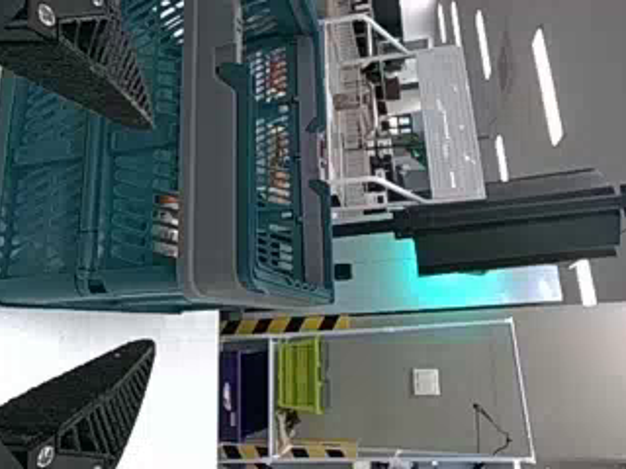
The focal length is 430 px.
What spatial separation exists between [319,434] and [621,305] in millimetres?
1602

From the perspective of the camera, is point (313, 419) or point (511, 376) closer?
point (511, 376)

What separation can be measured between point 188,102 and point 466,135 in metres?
1.48

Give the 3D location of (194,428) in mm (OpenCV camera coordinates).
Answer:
(-186, 306, 670)

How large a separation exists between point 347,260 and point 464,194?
940 mm

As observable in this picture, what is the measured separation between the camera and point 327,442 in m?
2.16

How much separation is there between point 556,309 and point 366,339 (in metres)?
0.94

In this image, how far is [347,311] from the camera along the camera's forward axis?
2.32 meters

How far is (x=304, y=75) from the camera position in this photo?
2.151 feet

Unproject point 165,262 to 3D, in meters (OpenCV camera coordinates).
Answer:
(-0.112, 0.022, 0.326)

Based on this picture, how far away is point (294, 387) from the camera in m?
1.96

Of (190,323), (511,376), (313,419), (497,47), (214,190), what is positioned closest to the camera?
(214,190)

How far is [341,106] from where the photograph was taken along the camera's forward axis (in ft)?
5.59

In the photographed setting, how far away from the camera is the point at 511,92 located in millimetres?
5473

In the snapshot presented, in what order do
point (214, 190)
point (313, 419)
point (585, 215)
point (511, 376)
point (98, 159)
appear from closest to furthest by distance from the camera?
point (214, 190)
point (98, 159)
point (585, 215)
point (511, 376)
point (313, 419)

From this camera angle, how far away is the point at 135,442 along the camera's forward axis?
1.746 feet

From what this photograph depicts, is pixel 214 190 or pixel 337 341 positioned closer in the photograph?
pixel 214 190

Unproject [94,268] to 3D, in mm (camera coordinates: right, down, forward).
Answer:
(-171, 27, 336)

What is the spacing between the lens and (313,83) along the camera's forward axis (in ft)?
2.13

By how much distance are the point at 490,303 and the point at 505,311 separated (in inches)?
3.56

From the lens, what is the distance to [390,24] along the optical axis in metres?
8.43

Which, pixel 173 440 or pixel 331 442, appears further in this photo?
pixel 331 442

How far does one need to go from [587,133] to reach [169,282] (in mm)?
4197
